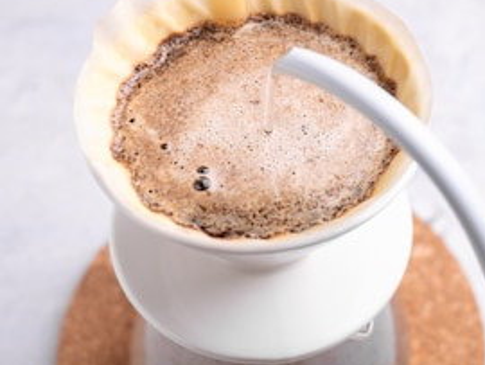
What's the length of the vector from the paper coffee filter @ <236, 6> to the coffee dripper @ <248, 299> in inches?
4.1 inches.
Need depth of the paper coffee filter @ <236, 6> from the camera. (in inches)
28.7 inches.
